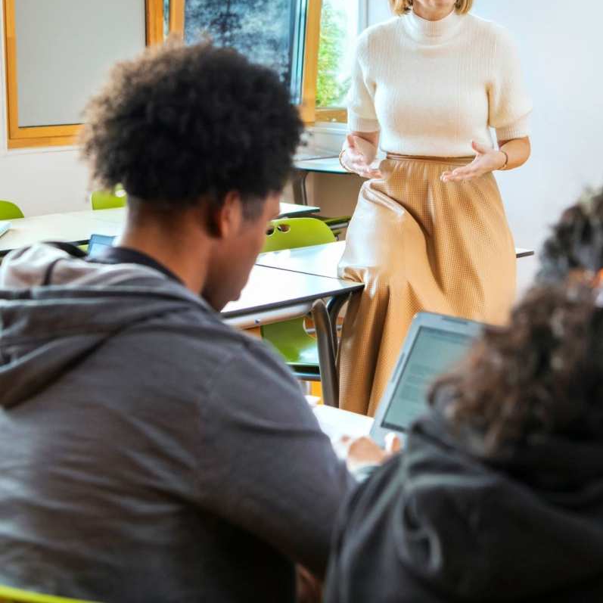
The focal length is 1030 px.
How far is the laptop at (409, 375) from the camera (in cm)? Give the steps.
Edge pixels: (336, 445), (472, 322)
True span ≈ 30.0 cm
Apparent span = √((472 - 336)² + (445 - 322)²) = 183 px
Distance from the camera = focal length · true span / apparent span = 1030 · 30.0 / 183 = 168.9 cm
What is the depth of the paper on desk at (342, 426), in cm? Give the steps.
Edge pixels: (312, 409), (371, 426)
True span ≈ 10.4 cm
Apparent span = √((371 - 312)² + (426 - 409)²) = 61 px
Distance from the camera = focal length · true span / apparent span = 1030 · 10.4 / 61 = 175.6 cm
